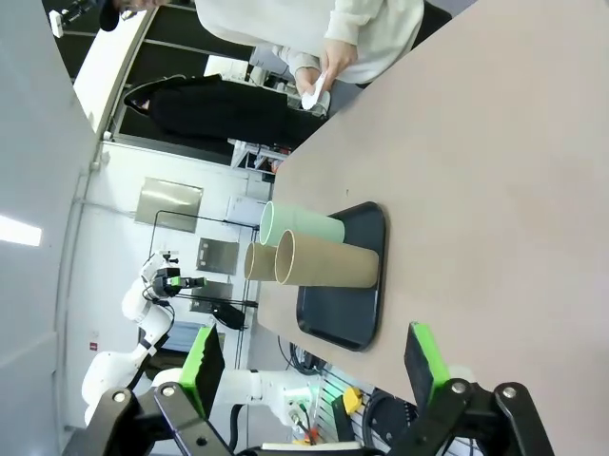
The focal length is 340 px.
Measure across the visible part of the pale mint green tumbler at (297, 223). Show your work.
Real span ≈ 16.6 cm
Edge pixels: (261, 223), (343, 223)
Span in pixels = 343 − 261 = 82 px
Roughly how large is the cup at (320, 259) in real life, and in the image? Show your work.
Real span ≈ 16.7 cm
Edge pixels: (276, 256), (378, 263)
Span in pixels = √((378 − 276)² + (263 − 256)²) = 102 px
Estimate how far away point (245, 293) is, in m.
4.440
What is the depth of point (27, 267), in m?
2.357
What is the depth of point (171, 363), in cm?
380.7
